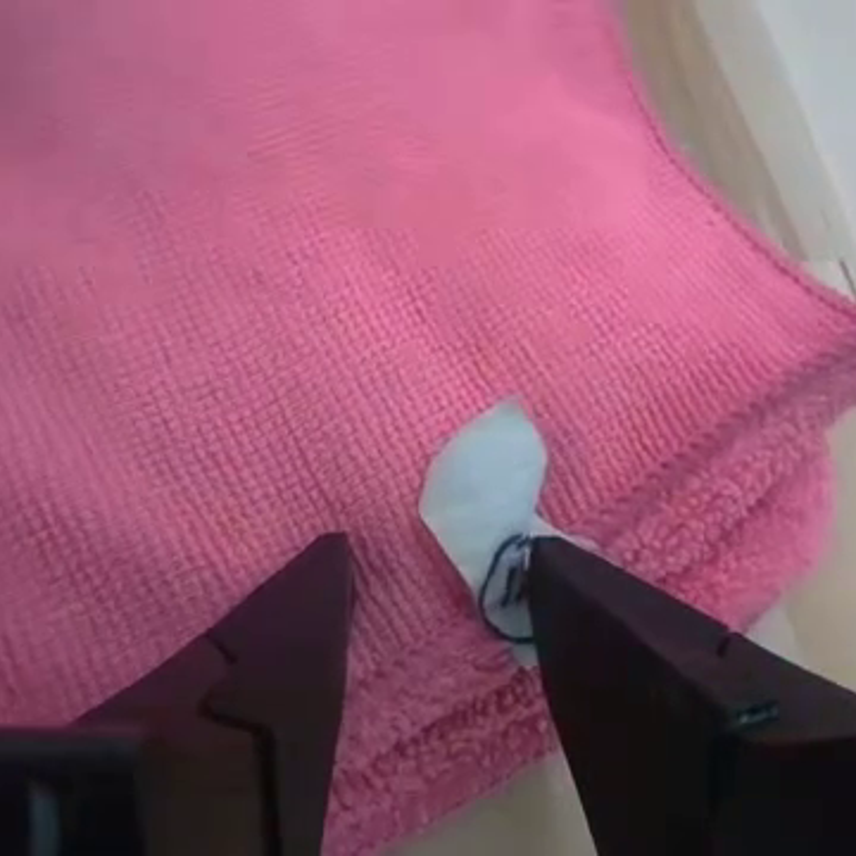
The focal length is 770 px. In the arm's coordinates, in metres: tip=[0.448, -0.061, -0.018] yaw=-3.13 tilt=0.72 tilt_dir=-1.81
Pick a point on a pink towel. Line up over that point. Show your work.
Pink towel: pixel (84, 274)
Going straight down, the gripper lands at: (441, 563)
Gap right in the picture ≈ -0.054 m
Gap up in the picture ≈ 0.041 m
Picture right, in the arm's axes = (cos(yaw), sin(yaw)) = (cos(-3.13), sin(-3.13)) = (-1.000, -0.012)
Picture up, in the arm's axes = (-sin(yaw), cos(yaw)) = (0.012, -1.000)
Move = gap right · picture right + gap up · picture up = -0.054 · (-1.000, -0.012) + 0.041 · (0.012, -1.000) = (0.054, -0.040) m
Goal = tip + move = (0.448, -0.061) + (0.054, -0.040) = (0.502, -0.101) m
Distance to move = √(0.054² + (-0.040)²) = 0.067 m
Lined up before moving (within 0.02 m)? 0.067 ≥ 0.02, so no
